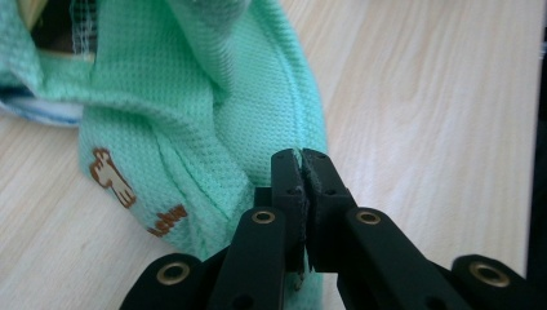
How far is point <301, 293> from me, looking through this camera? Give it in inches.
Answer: 3.5 inches.
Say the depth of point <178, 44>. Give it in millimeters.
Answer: 120 millimeters.
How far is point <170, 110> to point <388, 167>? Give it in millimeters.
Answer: 98 millimeters.
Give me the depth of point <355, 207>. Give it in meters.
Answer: 0.073 meters.
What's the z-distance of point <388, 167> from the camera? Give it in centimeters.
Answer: 13.0 centimeters.
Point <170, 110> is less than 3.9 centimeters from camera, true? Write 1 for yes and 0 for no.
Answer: 0
